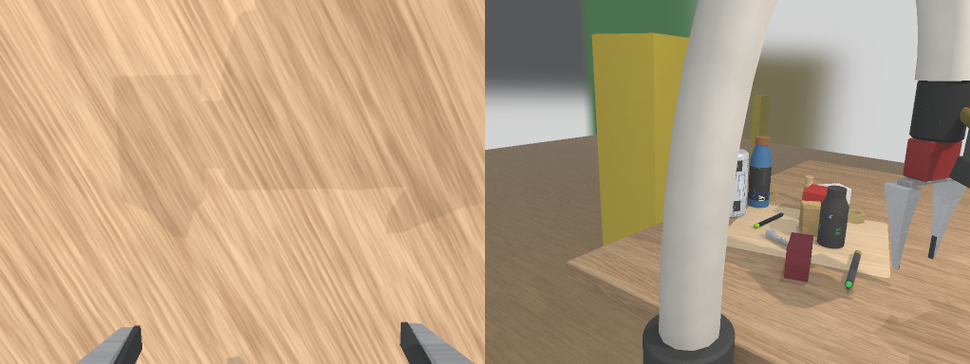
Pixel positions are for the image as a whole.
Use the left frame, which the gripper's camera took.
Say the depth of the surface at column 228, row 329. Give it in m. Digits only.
0.178
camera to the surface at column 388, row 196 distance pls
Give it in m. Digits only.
0.168
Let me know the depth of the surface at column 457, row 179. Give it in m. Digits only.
0.166
